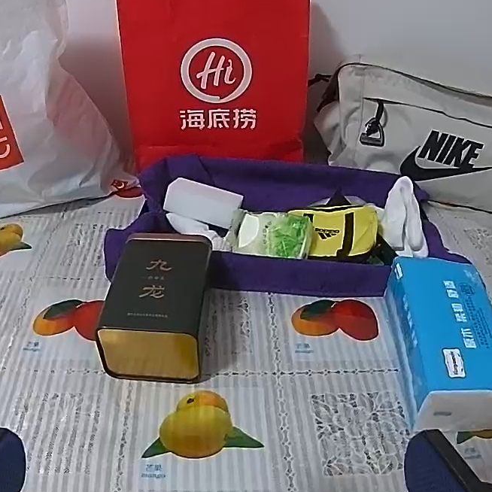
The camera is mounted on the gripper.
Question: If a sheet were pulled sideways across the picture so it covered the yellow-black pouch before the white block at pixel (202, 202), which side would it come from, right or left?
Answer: right

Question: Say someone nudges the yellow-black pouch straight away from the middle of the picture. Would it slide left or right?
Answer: right

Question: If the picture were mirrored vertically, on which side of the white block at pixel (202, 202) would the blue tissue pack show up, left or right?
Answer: right

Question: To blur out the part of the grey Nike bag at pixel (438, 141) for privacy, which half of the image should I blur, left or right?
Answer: right

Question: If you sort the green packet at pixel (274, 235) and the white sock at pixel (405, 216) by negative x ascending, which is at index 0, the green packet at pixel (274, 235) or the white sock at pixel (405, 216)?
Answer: the white sock

